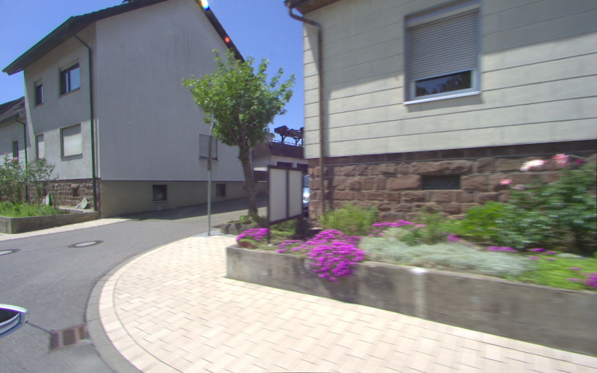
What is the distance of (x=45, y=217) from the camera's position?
10660 mm

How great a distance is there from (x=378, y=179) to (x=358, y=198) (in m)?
0.55

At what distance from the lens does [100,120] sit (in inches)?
485

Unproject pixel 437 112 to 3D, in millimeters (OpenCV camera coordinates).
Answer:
(2383, -1325, 5249)

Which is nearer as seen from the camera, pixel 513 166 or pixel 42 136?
pixel 513 166

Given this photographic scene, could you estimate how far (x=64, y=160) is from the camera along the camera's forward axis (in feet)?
47.1

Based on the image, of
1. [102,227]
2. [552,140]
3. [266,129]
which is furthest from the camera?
[102,227]

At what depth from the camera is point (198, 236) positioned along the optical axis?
8.24 metres

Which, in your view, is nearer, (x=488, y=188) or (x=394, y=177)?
(x=488, y=188)

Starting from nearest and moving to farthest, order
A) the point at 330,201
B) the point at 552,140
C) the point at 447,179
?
1. the point at 552,140
2. the point at 447,179
3. the point at 330,201

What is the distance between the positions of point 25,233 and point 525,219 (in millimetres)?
13384

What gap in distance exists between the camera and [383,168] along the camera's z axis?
583 centimetres

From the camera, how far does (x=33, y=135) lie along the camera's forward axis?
655 inches

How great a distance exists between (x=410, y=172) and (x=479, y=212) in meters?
1.60

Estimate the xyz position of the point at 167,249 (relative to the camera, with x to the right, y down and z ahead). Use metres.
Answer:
(-2.97, 1.24, 6.88)

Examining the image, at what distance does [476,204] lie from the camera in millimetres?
5041

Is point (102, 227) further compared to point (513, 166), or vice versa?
point (102, 227)

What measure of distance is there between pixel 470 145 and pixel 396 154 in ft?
3.98

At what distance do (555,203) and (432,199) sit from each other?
86.3 inches

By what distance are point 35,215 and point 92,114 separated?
4.33 m

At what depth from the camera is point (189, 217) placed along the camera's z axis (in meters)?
12.0

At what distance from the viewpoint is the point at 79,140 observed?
13.7 meters

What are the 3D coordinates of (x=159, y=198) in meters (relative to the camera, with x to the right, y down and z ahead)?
(-6.71, 0.31, 14.70)
